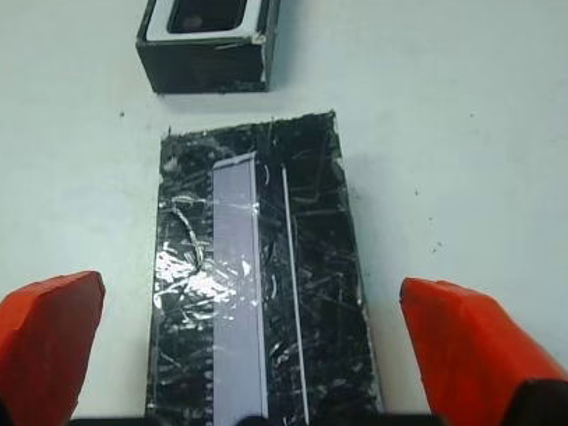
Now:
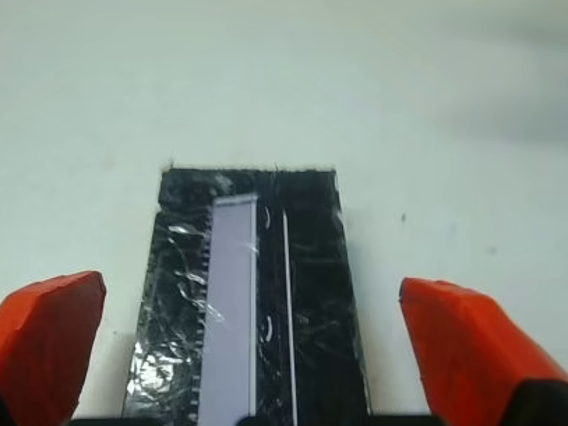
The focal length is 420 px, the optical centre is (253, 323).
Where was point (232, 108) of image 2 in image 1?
out of view
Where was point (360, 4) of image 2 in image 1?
out of view
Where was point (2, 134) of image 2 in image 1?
out of view
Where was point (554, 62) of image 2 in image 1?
out of view
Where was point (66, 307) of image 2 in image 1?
on the gripper
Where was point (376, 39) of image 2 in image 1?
out of view
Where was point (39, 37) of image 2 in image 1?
out of view
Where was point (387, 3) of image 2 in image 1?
out of view
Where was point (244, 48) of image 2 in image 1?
out of view
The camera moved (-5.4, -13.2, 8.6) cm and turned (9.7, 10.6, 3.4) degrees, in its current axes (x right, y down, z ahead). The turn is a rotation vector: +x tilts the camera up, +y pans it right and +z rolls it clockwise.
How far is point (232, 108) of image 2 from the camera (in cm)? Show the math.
Match in image 1: out of view, so can't triangulate
Depth ≈ 19.7 cm
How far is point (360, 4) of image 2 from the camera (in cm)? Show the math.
Match in image 1: out of view, so can't triangulate
Depth ≈ 26.2 cm
